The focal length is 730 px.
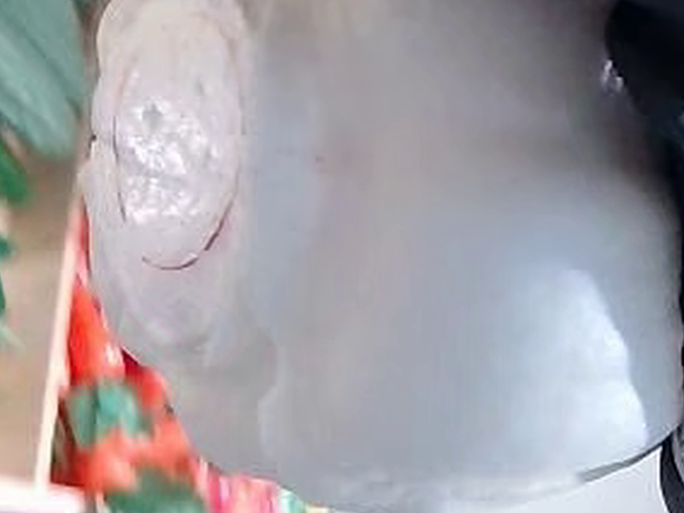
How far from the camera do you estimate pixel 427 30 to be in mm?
72

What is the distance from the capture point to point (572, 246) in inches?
2.88

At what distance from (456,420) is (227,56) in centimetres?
4.6

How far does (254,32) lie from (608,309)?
4.8 centimetres

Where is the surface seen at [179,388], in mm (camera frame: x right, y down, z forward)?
(-20, 16, 93)

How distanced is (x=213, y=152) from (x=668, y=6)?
0.158ft

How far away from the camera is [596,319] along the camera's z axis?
0.076 meters

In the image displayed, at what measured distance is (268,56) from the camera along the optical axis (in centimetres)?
7.7

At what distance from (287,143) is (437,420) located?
0.110ft

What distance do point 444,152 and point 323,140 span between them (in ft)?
0.044

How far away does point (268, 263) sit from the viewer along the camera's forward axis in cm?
8.2

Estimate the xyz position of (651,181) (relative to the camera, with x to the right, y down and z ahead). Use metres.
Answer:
(0.033, -0.008, 0.074)

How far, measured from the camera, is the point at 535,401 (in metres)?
0.077

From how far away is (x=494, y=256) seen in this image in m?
0.073

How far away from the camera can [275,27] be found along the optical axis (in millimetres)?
77

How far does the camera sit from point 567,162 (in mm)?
72

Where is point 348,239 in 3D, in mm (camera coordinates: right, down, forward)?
(1, -2, 79)

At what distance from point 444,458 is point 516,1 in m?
0.049
